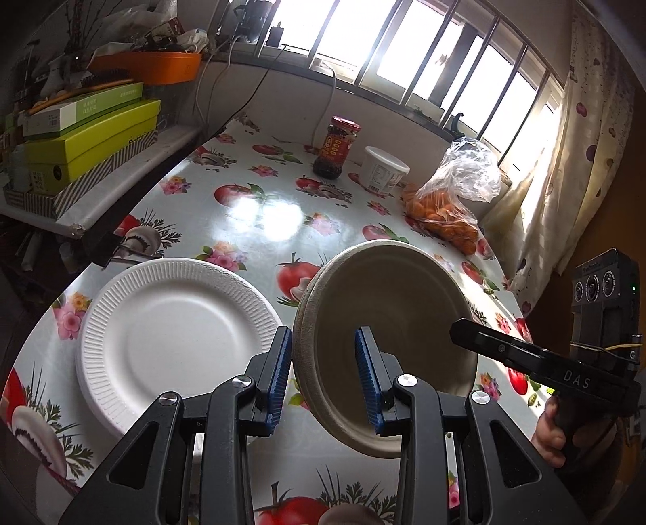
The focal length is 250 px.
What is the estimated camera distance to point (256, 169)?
1.461 feet

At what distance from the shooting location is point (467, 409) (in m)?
0.062

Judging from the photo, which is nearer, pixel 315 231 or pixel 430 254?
pixel 315 231

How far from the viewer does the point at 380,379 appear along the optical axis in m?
0.081

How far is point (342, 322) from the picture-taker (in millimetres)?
154

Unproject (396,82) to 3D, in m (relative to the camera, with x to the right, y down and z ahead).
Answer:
(0.224, -0.564, 0.557)

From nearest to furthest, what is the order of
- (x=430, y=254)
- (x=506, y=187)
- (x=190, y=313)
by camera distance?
(x=190, y=313), (x=430, y=254), (x=506, y=187)

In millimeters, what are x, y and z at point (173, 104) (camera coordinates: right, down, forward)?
(-388, -437, 455)

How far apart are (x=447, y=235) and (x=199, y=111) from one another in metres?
0.725

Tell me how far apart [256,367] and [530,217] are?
868mm

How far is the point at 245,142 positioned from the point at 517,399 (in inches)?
30.28

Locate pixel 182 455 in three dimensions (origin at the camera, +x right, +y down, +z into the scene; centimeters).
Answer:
(-4.3, 5.7, 5.2)

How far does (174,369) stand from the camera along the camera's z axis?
16.0 centimetres

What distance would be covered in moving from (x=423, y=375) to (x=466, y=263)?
1.443 feet

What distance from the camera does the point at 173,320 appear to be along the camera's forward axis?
0.602 feet

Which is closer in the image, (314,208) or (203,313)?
(203,313)

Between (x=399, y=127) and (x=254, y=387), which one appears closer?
(x=254, y=387)

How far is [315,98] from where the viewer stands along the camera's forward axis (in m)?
0.538

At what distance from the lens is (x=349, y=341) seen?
0.154 meters

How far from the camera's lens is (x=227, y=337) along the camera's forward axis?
0.671 ft

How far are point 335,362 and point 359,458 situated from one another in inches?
4.35

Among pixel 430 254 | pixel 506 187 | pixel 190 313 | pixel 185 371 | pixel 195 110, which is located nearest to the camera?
pixel 185 371

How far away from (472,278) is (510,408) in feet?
0.942
